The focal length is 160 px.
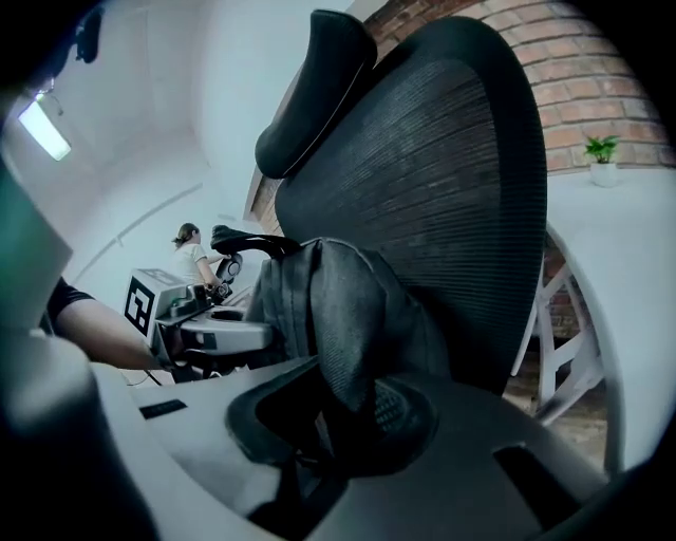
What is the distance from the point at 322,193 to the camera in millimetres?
259

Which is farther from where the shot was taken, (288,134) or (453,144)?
(288,134)

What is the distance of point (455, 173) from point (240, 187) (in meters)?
1.646

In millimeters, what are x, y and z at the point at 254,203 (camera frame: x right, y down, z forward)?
(-917, -775, 1534)

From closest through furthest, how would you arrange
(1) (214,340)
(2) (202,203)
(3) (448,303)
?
(1) (214,340) → (3) (448,303) → (2) (202,203)

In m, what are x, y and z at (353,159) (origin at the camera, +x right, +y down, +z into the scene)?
(0.020, -0.155, 0.186)

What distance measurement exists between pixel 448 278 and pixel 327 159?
240mm

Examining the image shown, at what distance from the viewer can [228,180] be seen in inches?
50.64

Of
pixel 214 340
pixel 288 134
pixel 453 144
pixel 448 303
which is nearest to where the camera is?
pixel 453 144

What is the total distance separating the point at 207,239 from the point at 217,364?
2042mm

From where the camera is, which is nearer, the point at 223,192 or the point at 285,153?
the point at 285,153

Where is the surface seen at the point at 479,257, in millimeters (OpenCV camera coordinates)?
(128, -16, 118)

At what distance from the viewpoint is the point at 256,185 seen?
1153mm

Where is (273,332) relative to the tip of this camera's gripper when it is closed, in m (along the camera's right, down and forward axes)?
(-0.061, 0.007, 0.048)

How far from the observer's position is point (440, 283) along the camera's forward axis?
156 mm

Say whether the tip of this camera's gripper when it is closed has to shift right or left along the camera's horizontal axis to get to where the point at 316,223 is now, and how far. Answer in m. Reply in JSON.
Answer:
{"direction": "left", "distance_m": 0.037}

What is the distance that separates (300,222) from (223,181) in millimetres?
1831

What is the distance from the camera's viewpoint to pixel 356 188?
0.202 metres

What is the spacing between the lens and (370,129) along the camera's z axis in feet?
0.489

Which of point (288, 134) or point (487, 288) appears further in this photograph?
point (288, 134)

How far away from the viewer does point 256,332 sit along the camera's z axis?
0.459 feet

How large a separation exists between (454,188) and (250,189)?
1.491 metres

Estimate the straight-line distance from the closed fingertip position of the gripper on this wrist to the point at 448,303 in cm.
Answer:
13.8

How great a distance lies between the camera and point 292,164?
0.290m

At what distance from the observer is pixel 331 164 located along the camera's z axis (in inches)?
8.68

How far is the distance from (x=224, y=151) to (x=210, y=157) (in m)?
0.591
